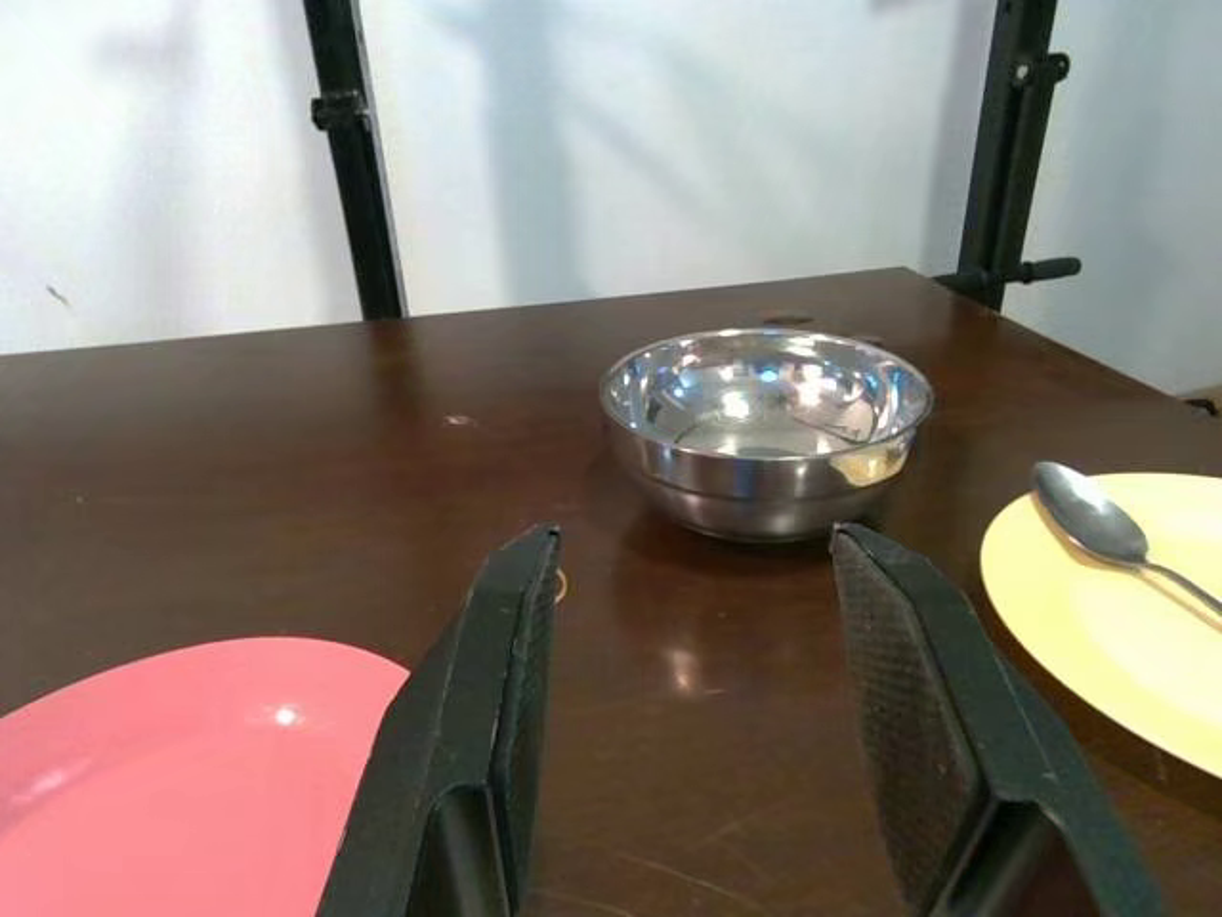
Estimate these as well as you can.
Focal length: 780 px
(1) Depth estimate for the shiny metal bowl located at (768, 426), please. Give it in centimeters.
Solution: 41.5 cm
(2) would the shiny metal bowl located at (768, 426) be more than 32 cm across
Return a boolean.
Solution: false
